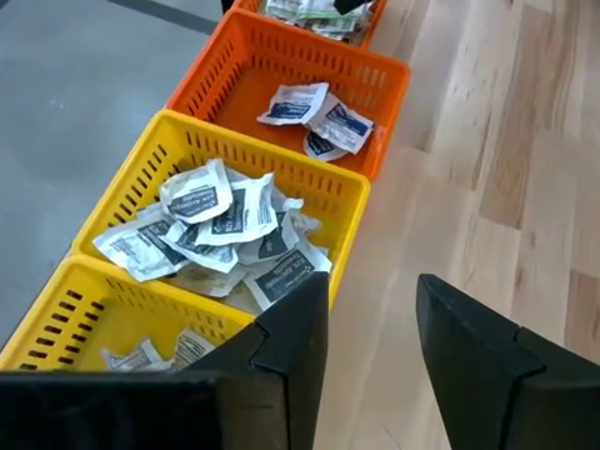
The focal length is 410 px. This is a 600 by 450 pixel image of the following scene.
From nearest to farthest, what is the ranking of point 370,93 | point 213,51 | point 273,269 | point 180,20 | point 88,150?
point 273,269
point 213,51
point 370,93
point 88,150
point 180,20

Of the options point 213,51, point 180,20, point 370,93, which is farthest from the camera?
point 180,20

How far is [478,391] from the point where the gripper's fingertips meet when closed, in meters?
0.042

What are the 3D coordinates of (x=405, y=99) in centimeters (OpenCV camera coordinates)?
(9.9, -11.8, 37.2)

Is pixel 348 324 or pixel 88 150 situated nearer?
pixel 348 324

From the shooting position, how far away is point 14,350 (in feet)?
0.720

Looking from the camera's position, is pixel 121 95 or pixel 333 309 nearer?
pixel 333 309

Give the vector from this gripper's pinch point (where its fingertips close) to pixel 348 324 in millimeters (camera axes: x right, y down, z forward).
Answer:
(14, 50, 177)

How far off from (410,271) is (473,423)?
0.780 ft

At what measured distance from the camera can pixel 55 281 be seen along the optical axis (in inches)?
9.15

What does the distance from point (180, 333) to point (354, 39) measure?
0.267m

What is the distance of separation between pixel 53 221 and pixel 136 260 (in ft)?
3.696

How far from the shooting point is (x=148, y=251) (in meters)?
0.251

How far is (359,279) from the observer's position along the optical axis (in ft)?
0.981

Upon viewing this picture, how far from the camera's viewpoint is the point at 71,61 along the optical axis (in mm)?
1442

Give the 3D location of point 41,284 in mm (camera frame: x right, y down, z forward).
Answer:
(-674, 157, 1126)

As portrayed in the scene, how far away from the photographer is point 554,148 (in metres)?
0.356

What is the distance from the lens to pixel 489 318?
74 mm

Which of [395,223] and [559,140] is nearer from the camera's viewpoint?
[395,223]

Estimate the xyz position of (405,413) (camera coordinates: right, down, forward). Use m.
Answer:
(0.070, 0.125, 0.261)

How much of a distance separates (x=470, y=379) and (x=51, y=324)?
238 millimetres

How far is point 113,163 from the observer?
1282 millimetres

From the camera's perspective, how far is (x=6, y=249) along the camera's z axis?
1.165 m

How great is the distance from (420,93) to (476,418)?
356mm

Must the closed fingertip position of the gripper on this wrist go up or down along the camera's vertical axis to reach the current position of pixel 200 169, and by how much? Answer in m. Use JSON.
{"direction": "up", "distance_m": 0.059}

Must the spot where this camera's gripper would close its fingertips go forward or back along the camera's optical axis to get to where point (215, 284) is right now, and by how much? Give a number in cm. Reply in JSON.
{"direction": "forward", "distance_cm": 14.6}

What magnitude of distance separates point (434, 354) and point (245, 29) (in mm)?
316
